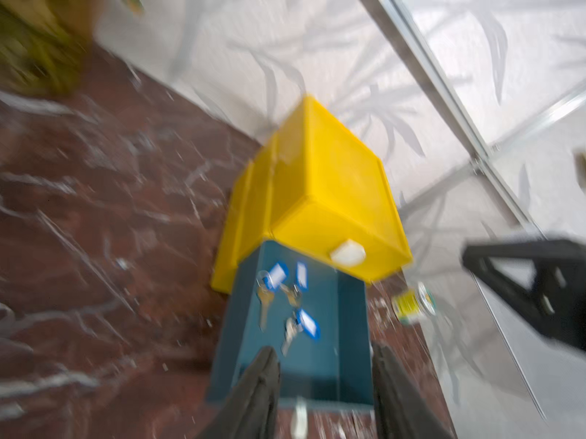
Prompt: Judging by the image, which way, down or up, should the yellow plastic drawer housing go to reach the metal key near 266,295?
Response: down

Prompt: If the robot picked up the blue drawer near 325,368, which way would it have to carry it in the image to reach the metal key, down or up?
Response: up

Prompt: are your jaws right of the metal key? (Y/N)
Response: Y

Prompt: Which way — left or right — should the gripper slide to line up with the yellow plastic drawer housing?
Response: left

